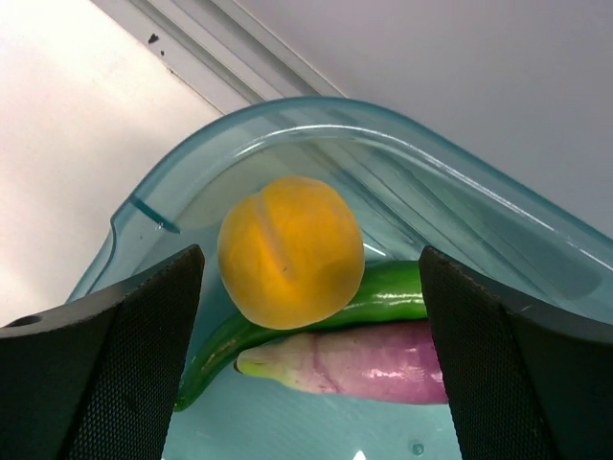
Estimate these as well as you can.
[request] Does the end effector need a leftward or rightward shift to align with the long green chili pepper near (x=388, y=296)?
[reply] right
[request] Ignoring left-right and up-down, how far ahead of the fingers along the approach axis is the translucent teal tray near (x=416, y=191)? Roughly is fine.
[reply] roughly 7 centimeters
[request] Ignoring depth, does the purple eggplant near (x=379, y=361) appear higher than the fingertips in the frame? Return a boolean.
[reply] false
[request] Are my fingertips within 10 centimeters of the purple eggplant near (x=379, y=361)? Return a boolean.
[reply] true
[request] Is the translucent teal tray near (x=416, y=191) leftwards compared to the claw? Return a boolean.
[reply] false
